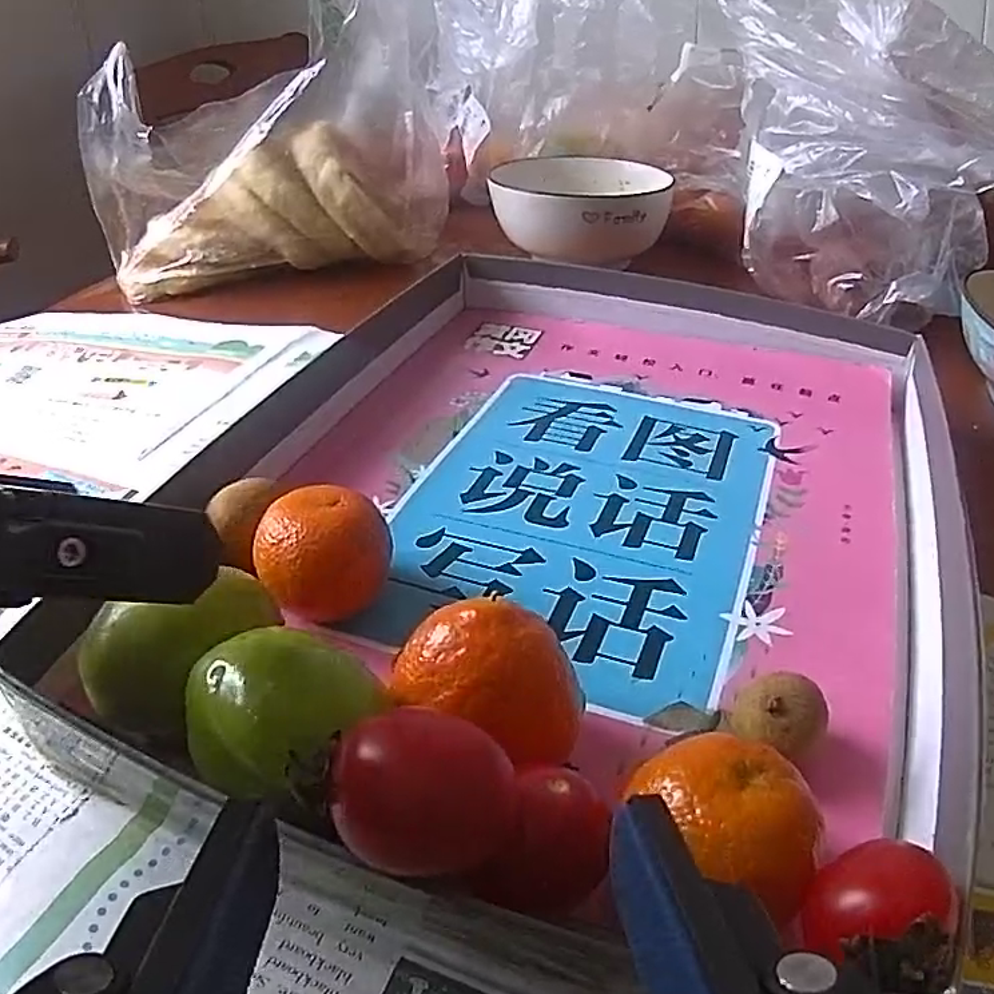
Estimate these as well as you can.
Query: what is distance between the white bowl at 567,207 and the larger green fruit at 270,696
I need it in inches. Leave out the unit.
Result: 14
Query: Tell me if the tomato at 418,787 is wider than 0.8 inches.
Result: Yes
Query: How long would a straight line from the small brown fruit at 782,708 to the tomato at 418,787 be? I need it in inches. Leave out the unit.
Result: 4
